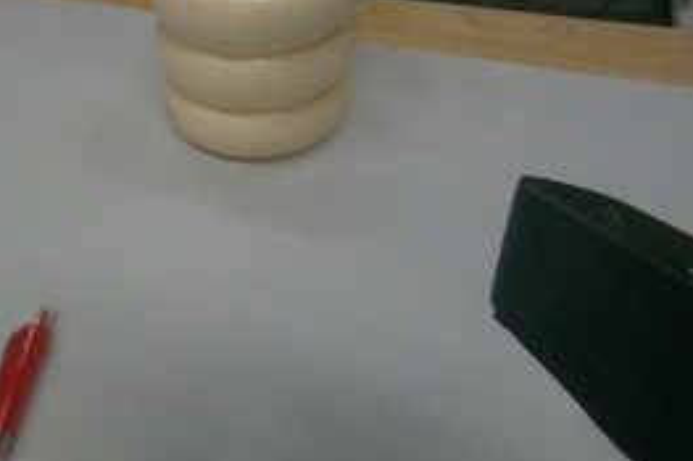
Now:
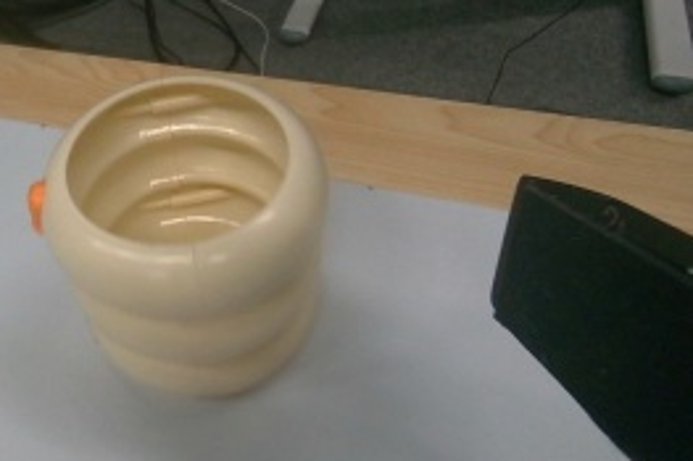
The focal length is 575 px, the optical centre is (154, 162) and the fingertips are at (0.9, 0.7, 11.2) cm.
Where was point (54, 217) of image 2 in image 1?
out of view
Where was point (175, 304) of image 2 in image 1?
[247, 35]
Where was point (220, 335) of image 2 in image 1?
[276, 73]
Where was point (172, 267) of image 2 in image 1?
[249, 4]
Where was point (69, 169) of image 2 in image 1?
out of view
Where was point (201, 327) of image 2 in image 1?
[264, 63]
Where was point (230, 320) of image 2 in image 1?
[286, 57]
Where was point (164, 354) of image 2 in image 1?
[230, 102]
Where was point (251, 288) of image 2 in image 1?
[303, 29]
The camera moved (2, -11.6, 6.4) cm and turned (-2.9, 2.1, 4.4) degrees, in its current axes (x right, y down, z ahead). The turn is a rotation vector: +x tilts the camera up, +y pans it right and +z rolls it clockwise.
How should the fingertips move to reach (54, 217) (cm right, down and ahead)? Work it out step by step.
Match in image 1: out of view, so can't triangulate
Estimated depth ≈ 19.5 cm
Right of the camera = (x - centre x) × depth / focal length = (54 - 154) × 19.5 / 575 = -3.4 cm
Down from the camera = (y - centre y) × depth / focal length = (217 - 162) × 19.5 / 575 = 1.9 cm
Offset = (right, down, depth) - fingertips = (-3.4, 1.9, 19.5) - (0.9, 0.7, 11.2) = (-4.3, 1.2, 8.3) cm
Would closing now pinch that exact spot? no
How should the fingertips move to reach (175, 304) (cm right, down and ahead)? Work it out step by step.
Match in image 1: (247, 35)
Lens distortion: small
With the camera's turn undone = (247, 35) rotated by (2.9, -2.1, -4.4) degrees = (215, -1)
Parallax in y = -1 - 304 = -305 px
Pixels from centre = -1 - 162 = -163 px
Depth = (focal length × move down - pixels from centre × move ahead) / parallax = (575 × (-11.6) - (-163) × 6.4) / (-305) = (-6670 - (-1043.2)) / (-305) = -5626.8 / (-305) = 18.4 cm
Right of the camera = (x - centre x) × depth / focal length = (175 - 154) × 18.4 / 575 = 0.7 cm
Down from the camera = (y - centre y) × depth / focal length = (304 - 162) × 18.4 / 575 = 4.5 cm
Offset = (right, down, depth) - fingertips = (0.7, 4.5, 18.4) - (0.9, 0.7, 11.2) = (-0.2, 3.8, 7.2) cm
Would closing now pinch that exact spot? no
